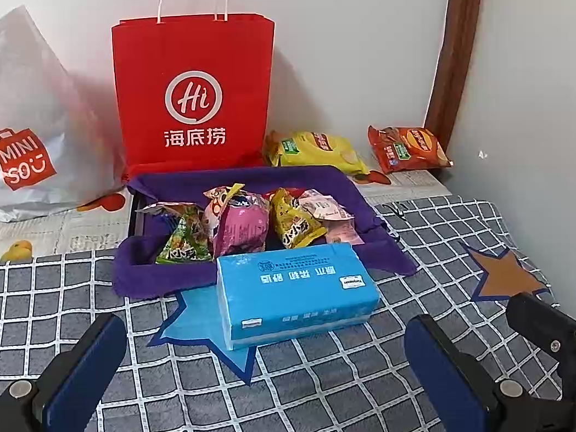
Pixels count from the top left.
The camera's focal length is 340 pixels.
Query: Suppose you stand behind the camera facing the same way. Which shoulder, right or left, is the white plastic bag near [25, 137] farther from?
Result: right
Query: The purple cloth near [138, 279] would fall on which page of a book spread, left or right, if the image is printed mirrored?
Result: right
